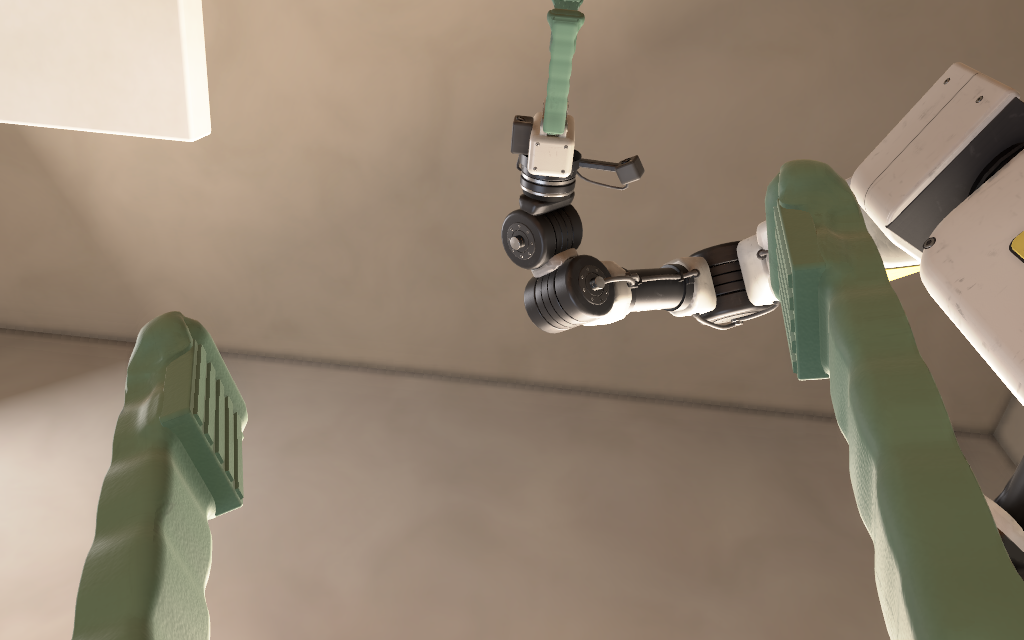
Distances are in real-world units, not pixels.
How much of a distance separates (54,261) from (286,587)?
146.9cm

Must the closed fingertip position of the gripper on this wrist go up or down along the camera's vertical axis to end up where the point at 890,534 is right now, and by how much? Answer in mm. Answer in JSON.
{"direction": "down", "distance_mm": 29}

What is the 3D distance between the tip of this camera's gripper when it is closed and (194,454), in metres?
0.071

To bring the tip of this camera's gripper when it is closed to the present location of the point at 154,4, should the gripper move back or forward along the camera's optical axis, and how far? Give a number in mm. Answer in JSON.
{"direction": "forward", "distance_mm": 739}

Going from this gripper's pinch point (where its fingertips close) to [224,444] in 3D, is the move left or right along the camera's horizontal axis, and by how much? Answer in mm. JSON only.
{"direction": "left", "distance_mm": 54}

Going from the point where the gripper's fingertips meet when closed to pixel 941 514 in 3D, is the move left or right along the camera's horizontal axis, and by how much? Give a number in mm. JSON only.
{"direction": "right", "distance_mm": 52}

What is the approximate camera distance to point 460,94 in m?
2.183

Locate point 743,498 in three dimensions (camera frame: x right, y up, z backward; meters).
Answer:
(0.682, -0.526, -2.261)

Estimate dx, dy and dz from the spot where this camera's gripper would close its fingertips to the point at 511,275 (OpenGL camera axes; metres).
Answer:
(0.003, 0.138, -2.285)

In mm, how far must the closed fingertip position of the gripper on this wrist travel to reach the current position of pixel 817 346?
71

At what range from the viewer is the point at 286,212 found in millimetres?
2408

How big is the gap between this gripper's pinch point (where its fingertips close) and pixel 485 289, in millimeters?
2321

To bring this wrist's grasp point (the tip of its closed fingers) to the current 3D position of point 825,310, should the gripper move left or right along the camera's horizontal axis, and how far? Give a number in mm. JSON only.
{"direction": "right", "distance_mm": 60}

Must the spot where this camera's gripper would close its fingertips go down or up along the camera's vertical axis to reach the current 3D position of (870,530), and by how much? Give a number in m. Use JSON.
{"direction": "down", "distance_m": 0.034}

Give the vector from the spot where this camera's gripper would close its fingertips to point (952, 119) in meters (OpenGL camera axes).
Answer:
(0.396, 0.173, -0.505)

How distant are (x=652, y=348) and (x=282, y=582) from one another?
1352mm

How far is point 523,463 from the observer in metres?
2.316

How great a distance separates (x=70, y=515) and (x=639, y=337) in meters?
1.724

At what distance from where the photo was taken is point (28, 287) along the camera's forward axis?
2.619 metres

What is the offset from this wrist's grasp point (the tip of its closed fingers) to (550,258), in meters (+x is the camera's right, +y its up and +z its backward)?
(0.049, 0.066, -0.715)
